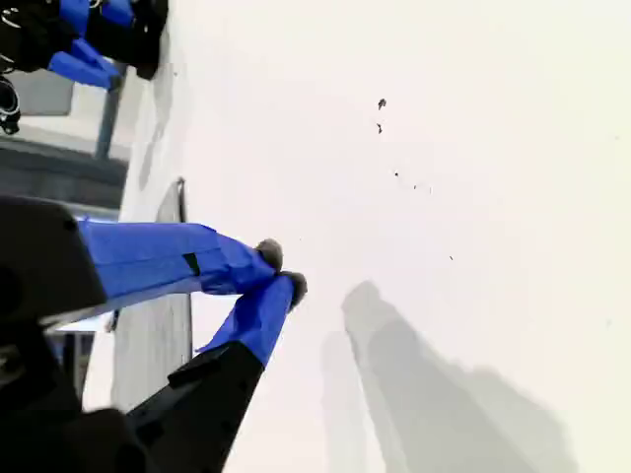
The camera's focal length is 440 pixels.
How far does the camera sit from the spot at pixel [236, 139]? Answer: around 26.8 cm
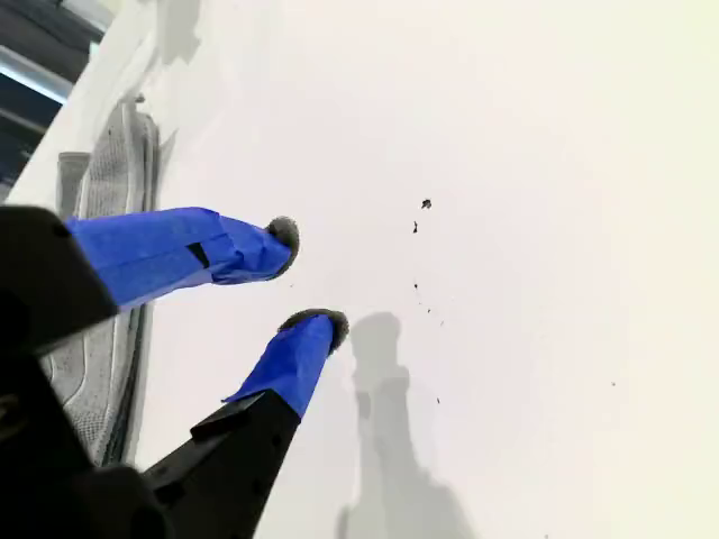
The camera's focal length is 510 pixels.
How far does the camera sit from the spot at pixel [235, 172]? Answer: around 25.8 cm
